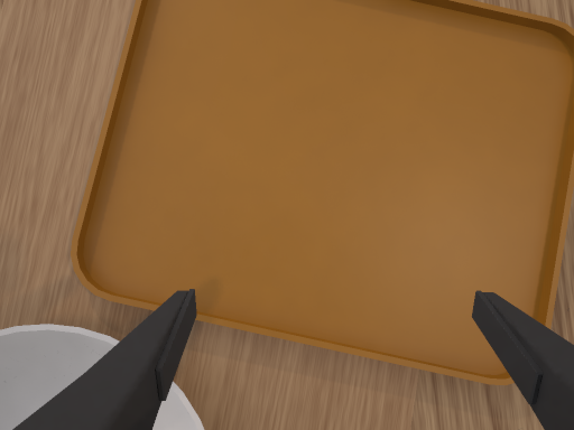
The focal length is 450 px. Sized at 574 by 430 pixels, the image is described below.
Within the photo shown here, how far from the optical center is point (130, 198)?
269mm

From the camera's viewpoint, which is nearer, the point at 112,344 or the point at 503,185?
the point at 112,344

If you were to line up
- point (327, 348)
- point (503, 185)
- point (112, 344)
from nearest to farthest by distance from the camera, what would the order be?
point (112, 344), point (327, 348), point (503, 185)

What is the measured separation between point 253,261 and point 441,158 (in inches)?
5.12

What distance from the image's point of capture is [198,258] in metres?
0.267

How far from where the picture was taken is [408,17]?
0.934ft

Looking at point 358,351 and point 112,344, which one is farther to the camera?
point 358,351

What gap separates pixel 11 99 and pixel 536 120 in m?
0.323

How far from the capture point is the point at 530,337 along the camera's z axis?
0.090m

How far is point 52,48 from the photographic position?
0.279m

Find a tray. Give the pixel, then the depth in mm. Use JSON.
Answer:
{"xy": [336, 171], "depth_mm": 274}

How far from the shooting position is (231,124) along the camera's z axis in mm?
275

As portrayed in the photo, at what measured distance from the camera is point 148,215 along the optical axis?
26.9 cm

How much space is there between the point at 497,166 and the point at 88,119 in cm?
25.2

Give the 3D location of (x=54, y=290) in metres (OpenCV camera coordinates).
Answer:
(-0.137, 0.045, 0.266)

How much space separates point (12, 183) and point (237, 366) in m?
0.173

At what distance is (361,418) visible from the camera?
265 millimetres

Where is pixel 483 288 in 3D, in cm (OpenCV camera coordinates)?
(11.8, 4.4, 27.1)
